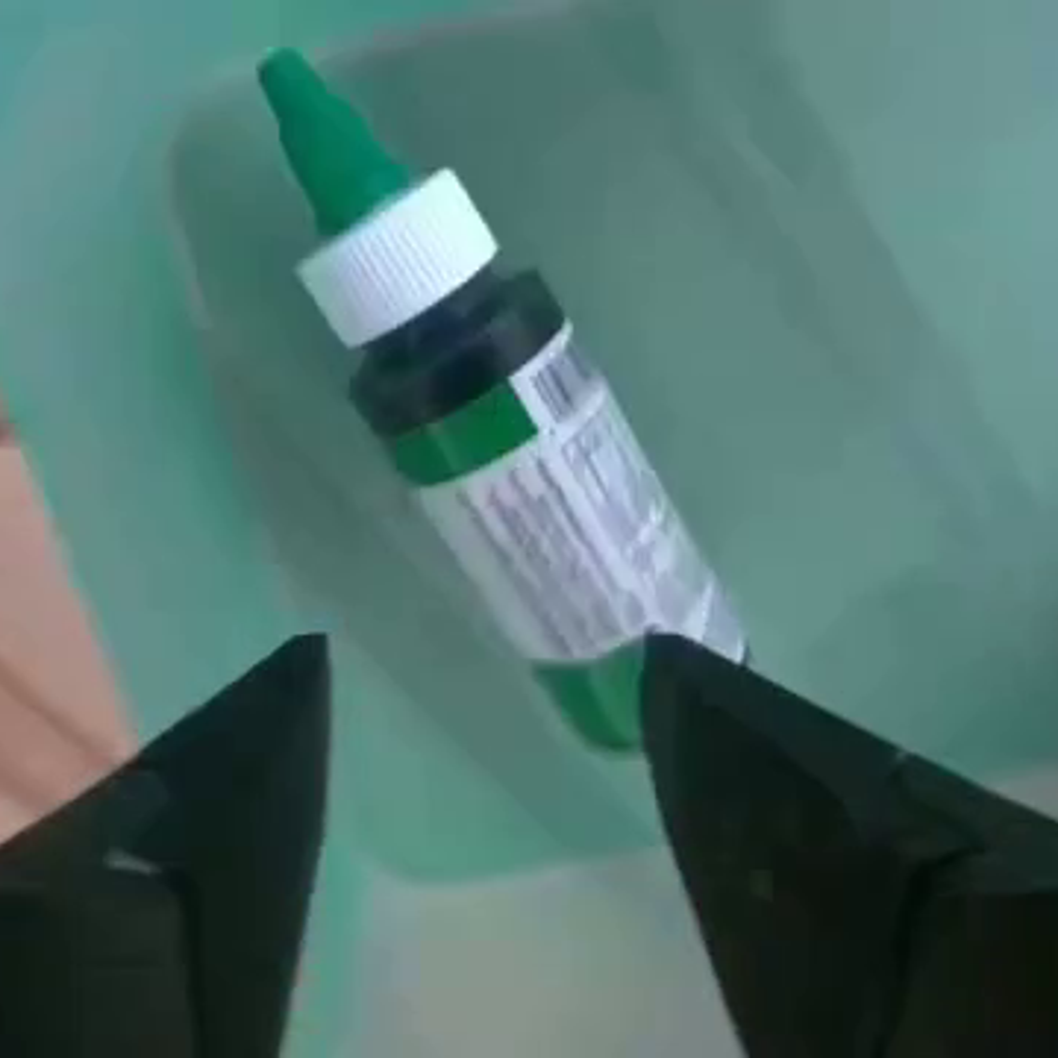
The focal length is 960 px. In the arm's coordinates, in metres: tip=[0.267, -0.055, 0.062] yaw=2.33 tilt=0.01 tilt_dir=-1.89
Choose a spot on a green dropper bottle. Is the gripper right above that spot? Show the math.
Green dropper bottle: pixel (480, 412)
Where the gripper would land: (473, 488)
Offset right in the image ≈ -0.002 m
Offset up in the image ≈ 0.025 m
Image right, in the arm's axes = (cos(yaw), sin(yaw)) = (cos(2.33), sin(2.33)) = (-0.688, 0.725)
Image up, in the arm's axes = (-sin(yaw), cos(yaw)) = (-0.725, -0.688)
Move = offset right · image right + offset up · image up = -0.002 · (-0.688, 0.725) + 0.025 · (-0.725, -0.688) = (-0.017, -0.019) m
New position = tip + move = (0.267, -0.055) + (-0.017, -0.019) = (0.250, -0.074) m
Length of the move = √((-0.017)² + (-0.019)²) = 0.025 m
Lined up (within 0.02 m)? 0.025 ≥ 0.02, so no
